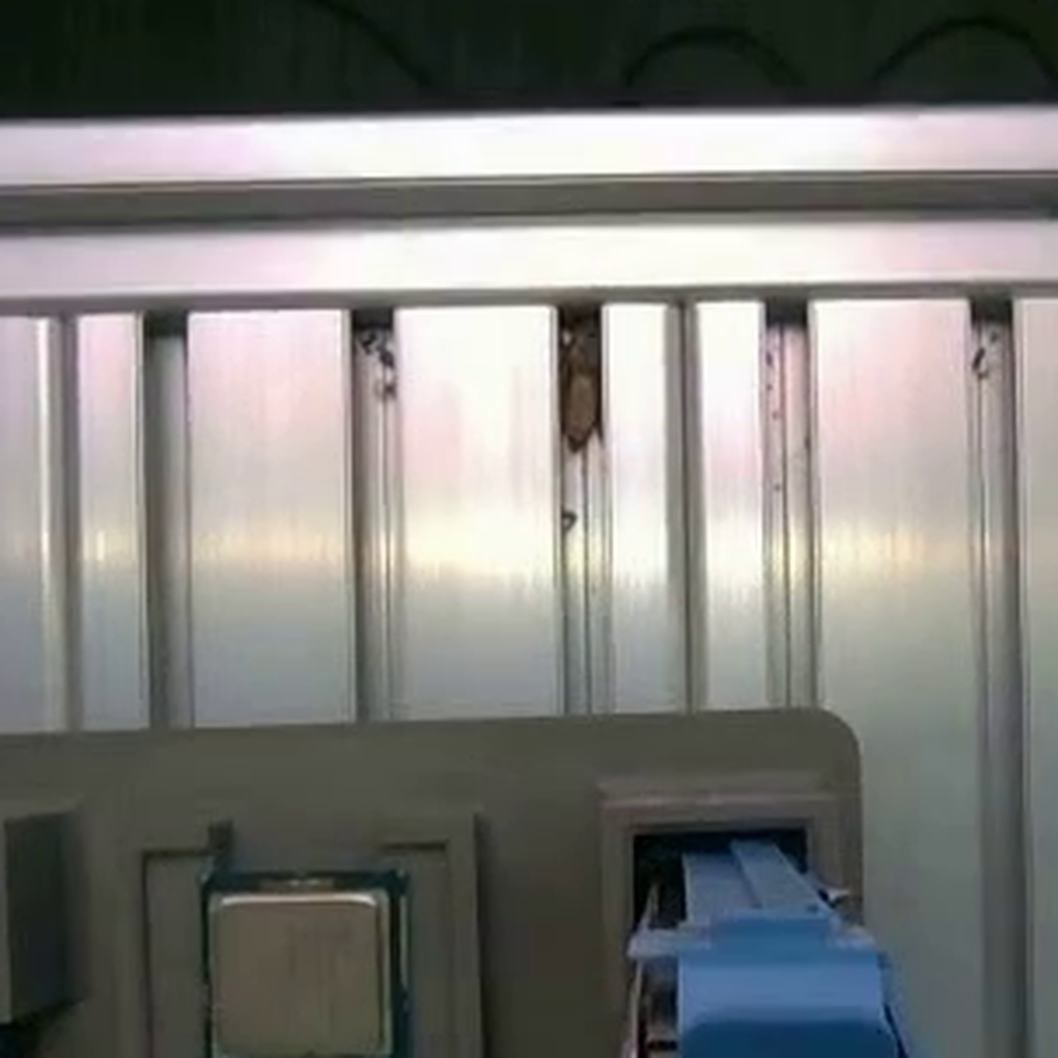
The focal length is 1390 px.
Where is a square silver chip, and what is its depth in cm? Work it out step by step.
Pixel: (297, 951)
Edges: (210, 974), (391, 974)
Apparent span = 391 − 210 = 181 px
Physical span ≈ 3.2 cm
Distance from the camera = focal length × physical span ÷ apparent span = 1390 × 3.2 ÷ 181 = 24.6 cm
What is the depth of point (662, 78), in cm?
110.6
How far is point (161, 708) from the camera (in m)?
0.27
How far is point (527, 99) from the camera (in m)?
1.10
